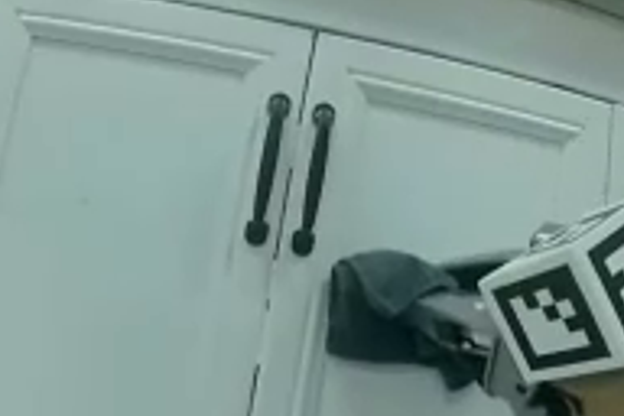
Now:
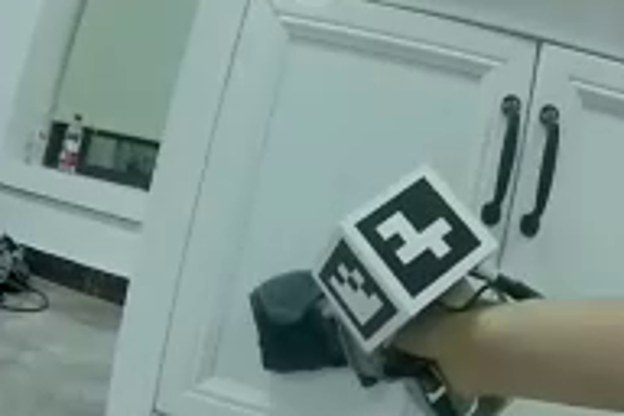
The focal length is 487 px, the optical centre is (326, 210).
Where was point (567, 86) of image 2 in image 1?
[346, 79]
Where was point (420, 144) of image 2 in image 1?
[185, 152]
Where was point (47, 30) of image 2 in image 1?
out of view
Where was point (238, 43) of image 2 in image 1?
out of view
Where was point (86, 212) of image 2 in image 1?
out of view
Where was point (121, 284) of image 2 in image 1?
out of view
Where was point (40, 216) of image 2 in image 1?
out of view
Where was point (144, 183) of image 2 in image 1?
out of view
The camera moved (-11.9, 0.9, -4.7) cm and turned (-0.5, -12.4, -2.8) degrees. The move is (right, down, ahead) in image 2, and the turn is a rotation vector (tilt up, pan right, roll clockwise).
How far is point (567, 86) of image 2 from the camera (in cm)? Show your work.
Match in image 1: (346, 79)
Lens distortion: too large to triangulate
Depth by eye ≈ 42.2 cm
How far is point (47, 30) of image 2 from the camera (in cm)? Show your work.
Match in image 1: out of view, so can't triangulate
Depth by eye ≈ 165.9 cm
